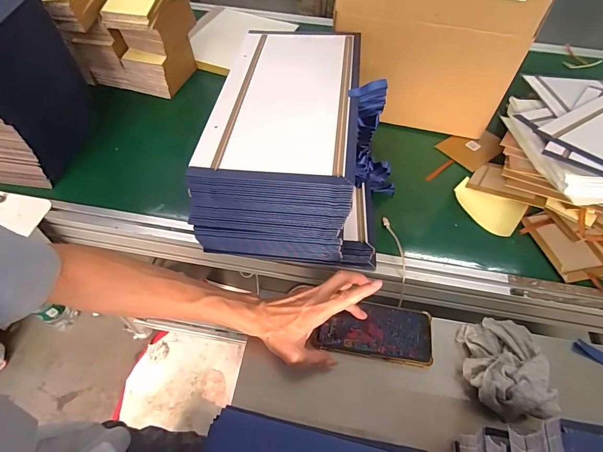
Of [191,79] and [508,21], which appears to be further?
[191,79]

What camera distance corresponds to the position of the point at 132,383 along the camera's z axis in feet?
3.75

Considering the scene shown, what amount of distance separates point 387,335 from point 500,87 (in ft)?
1.77

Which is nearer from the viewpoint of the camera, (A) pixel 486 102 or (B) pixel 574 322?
(B) pixel 574 322

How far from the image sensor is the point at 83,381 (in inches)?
44.66

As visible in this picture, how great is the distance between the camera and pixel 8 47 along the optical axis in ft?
1.92

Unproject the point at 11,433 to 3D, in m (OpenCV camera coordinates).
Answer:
(-0.250, 0.179, 0.311)

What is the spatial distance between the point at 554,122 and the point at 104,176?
2.980ft

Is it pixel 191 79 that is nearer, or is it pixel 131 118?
pixel 131 118

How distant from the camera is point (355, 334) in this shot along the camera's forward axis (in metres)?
0.52

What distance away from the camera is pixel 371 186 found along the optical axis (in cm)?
71.1

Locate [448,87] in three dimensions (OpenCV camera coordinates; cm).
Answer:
(29.9, -28.3, 73.5)

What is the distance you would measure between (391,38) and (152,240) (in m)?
0.59

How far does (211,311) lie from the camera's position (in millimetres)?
458

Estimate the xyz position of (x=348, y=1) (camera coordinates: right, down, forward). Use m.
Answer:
(0.087, -0.420, 0.674)

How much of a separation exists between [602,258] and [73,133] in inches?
40.53

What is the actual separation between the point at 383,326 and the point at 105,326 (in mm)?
1096

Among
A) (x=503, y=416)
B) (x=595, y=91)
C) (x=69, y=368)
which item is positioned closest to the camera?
(x=503, y=416)

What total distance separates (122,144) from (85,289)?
1.474 ft

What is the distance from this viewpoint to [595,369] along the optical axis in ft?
1.69

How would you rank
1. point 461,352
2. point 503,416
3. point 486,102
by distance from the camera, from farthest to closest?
point 486,102 > point 461,352 > point 503,416

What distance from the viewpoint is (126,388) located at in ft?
3.72

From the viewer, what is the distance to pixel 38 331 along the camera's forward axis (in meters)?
1.20
